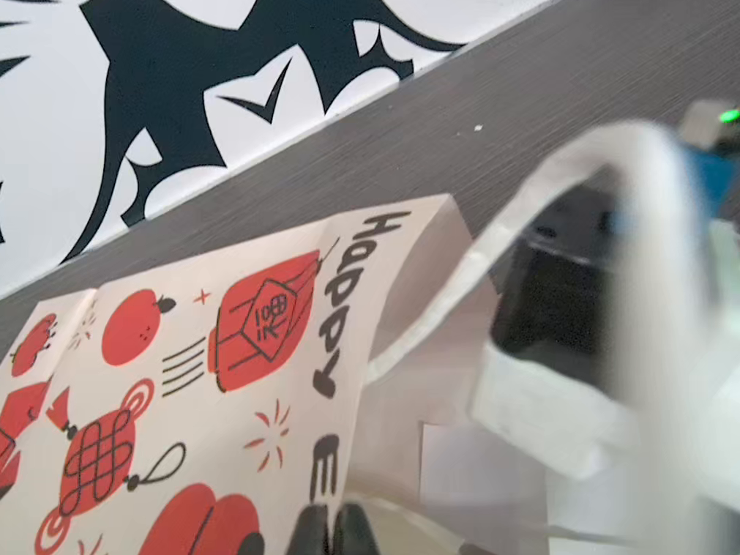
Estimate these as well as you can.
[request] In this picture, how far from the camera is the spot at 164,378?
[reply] 16.7 centimetres
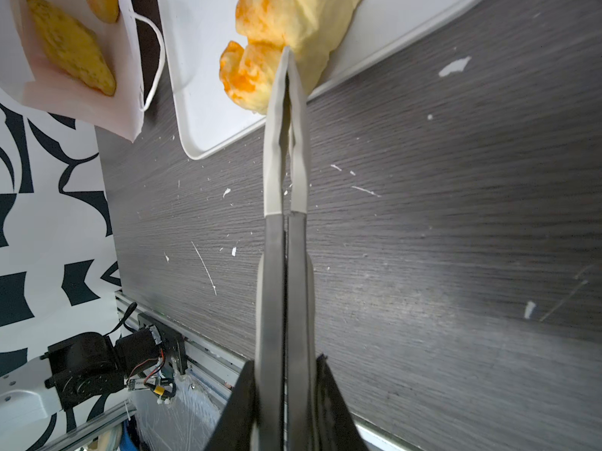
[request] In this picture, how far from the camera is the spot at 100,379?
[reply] 34.5 centimetres
